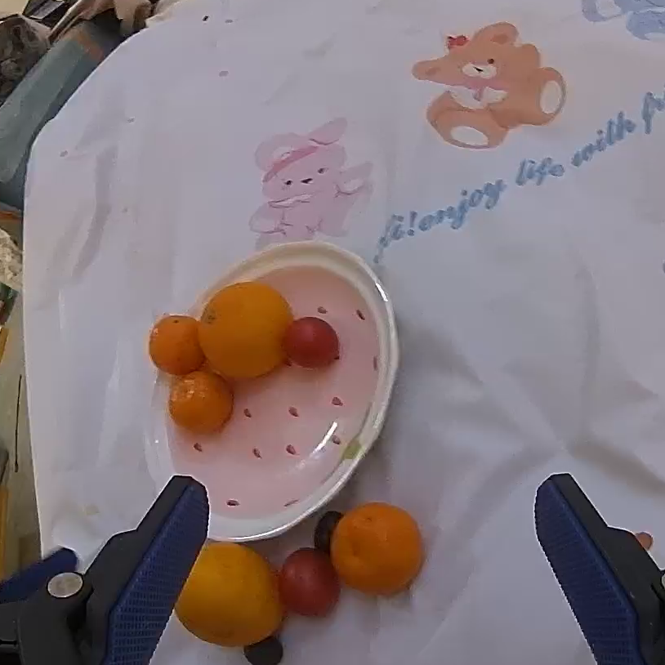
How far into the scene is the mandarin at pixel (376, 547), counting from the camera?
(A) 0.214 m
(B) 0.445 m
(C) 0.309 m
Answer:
(A)
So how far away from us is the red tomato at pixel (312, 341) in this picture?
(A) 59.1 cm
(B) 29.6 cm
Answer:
(B)
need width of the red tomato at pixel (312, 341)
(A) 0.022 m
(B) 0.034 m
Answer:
(B)
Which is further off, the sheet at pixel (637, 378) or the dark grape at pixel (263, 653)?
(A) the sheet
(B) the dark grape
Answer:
(B)
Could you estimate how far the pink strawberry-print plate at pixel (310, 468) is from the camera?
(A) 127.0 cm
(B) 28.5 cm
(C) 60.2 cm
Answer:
(B)
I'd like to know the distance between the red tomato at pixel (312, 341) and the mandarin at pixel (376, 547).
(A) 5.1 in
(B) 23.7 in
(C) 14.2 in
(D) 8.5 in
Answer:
(A)
